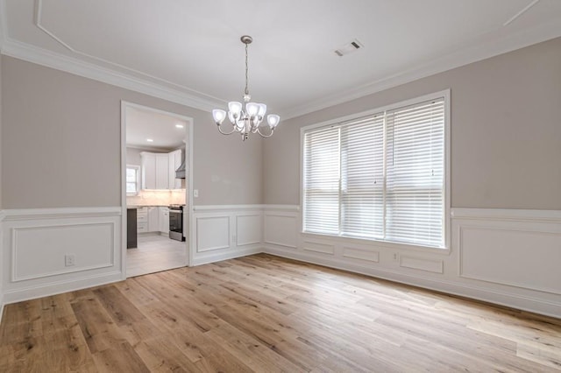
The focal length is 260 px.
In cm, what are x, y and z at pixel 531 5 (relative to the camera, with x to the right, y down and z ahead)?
(222, -160, 233)

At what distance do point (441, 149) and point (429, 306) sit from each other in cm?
188

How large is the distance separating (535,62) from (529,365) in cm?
282

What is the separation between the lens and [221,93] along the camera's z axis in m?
4.33

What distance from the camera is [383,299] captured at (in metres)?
3.01

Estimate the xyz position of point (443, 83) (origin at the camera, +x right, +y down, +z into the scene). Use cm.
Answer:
(204, -129, 329)

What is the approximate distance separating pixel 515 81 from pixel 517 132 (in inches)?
21.6

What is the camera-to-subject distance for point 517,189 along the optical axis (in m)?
2.77

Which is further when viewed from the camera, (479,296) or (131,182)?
(131,182)

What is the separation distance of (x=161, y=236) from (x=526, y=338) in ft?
26.4

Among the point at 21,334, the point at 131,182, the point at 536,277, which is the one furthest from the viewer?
the point at 131,182

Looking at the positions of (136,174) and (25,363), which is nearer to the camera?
(25,363)

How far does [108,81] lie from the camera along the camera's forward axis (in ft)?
11.8

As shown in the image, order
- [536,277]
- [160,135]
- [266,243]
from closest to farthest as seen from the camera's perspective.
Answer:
[536,277] < [266,243] < [160,135]

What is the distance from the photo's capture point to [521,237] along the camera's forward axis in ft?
9.04

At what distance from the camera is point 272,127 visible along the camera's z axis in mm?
3135

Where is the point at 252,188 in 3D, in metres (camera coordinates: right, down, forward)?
(-0.57, 0.05, 5.47)

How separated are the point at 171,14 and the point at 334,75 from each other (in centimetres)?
217

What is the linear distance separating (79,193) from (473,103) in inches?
195

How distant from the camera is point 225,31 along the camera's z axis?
268 centimetres

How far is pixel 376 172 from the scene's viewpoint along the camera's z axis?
12.9 ft

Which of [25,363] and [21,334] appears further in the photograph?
[21,334]

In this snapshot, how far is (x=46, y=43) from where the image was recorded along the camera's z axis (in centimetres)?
292
